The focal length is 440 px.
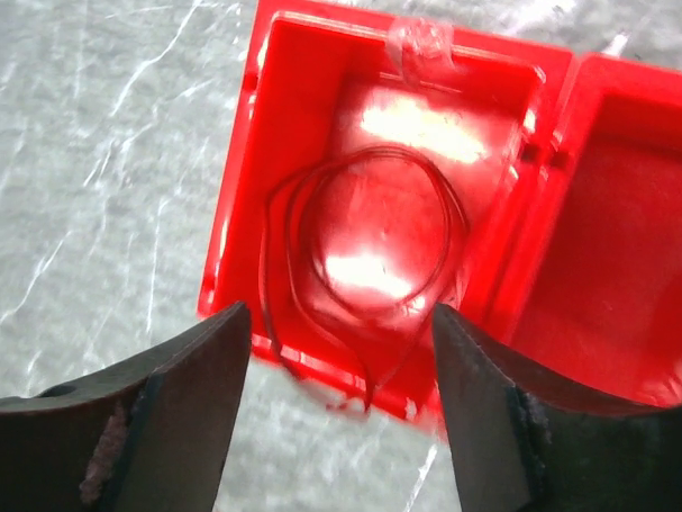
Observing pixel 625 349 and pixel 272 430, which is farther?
pixel 272 430

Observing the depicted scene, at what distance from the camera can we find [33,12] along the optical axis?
1.017 feet

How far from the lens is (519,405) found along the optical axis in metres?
0.068

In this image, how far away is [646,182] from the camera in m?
0.203

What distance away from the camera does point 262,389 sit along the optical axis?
0.975 ft

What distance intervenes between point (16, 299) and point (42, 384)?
2.84 inches

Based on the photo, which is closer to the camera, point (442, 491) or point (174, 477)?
point (174, 477)

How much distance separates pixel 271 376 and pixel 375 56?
205 mm

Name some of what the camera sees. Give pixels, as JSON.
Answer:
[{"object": "thin dark cable", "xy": [371, 253]}]

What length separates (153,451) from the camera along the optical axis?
0.263ft

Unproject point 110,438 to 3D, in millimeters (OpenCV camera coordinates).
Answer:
(-34, 27, 67)

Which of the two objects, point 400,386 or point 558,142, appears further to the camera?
point 400,386

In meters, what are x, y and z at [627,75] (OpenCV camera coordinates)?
(0.092, -0.058, 0.136)

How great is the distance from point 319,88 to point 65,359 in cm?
29.8

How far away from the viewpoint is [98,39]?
0.296m

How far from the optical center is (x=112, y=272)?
32.4 centimetres

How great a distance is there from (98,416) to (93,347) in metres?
0.322

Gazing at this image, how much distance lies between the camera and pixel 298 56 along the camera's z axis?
186 mm
